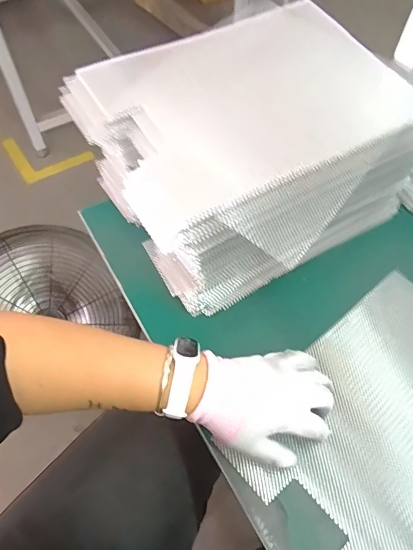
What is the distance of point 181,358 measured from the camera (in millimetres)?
368

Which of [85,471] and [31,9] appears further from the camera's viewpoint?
[31,9]

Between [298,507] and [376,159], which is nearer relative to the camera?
[298,507]

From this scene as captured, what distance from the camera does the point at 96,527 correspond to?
48.1 cm

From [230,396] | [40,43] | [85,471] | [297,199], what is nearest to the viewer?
[230,396]

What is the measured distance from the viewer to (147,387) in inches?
14.62

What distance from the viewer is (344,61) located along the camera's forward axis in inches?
20.28

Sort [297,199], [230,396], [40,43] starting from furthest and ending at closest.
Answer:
[40,43] > [297,199] > [230,396]

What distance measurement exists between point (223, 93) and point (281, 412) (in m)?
0.39

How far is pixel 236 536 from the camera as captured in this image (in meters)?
0.99

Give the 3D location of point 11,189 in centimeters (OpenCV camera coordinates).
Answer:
(-92.6, -40.2, 203.6)

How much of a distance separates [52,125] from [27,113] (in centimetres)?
11.5

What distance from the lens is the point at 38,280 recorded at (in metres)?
1.00

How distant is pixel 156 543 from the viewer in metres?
0.52

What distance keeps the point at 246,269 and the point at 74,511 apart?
35.2 centimetres

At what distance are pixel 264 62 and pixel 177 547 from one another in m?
0.63

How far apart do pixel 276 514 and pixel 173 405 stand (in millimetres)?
164

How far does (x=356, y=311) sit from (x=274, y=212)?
18.5 centimetres

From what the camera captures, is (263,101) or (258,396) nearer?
(258,396)

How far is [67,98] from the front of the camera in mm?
493

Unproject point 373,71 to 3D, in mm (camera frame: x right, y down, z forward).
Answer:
(197, -239, 507)

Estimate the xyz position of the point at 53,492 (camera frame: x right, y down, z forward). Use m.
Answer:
(-0.184, 0.264, 0.496)

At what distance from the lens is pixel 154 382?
1.224 ft
